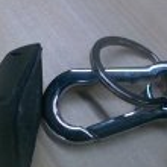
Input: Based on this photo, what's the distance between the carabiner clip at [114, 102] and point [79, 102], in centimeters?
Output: I'd say 1.1 centimeters.
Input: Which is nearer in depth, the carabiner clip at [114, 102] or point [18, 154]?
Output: I'd say point [18, 154].
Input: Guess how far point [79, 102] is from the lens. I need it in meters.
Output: 0.103 meters, roughly.
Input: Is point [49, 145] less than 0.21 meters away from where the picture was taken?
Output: Yes
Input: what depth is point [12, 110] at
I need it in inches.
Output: It's roughly 2.7 inches from the lens.
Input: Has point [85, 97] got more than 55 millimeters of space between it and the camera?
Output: Yes
